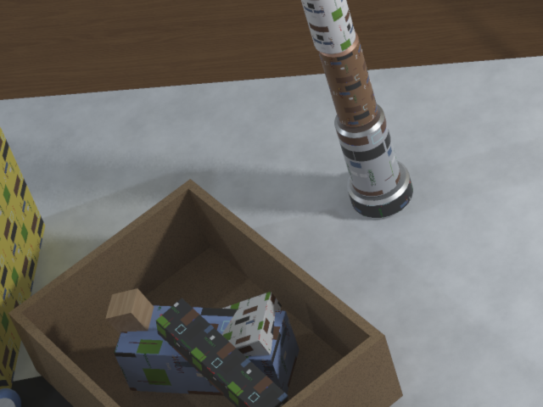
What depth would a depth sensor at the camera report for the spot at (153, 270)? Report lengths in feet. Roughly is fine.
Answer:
10ft
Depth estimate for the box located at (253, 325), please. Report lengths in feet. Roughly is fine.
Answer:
9ft
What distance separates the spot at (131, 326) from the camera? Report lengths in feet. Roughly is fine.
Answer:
9ft
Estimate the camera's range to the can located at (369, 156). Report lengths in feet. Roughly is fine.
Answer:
9ft
